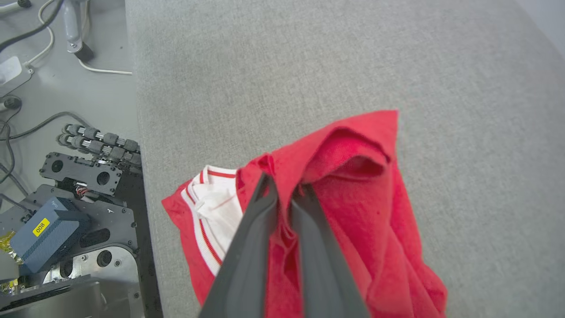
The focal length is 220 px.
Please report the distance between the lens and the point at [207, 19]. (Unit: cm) 23.7
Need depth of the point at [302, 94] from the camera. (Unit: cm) 20.2
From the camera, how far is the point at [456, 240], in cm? 16.0
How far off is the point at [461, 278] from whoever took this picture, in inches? 6.0
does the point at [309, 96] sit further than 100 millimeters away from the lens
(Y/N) Y
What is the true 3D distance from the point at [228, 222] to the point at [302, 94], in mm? 130
